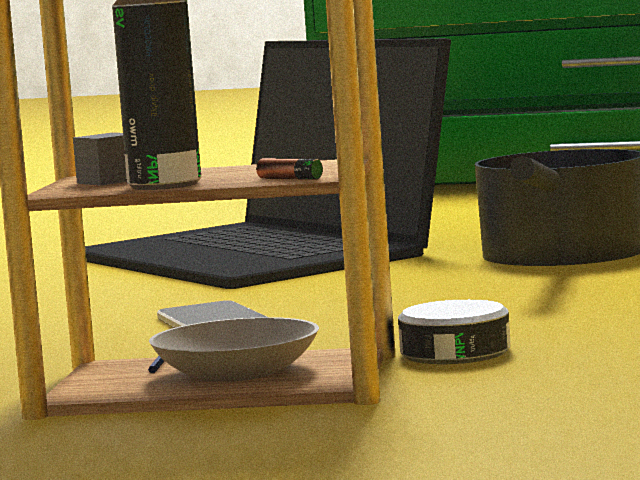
the depth at the spot at pixel 365,296? Answer in a sentence.
Seen from the camera, the spot at pixel 365,296 lies at a depth of 1.3m.

Please report the distance between the lens and the cube at 100,159. Answer in a sentence.
From the lens, the cube at 100,159 is about 1.4m away.

Quick one: depth of the bowl at 235,338? Answer in a sentence.
The scene depth at the bowl at 235,338 is 1.5m.

Determine whether the can at 157,93 is located at a distance greater than 0.7m from the camera. Reply YES or NO.
YES.

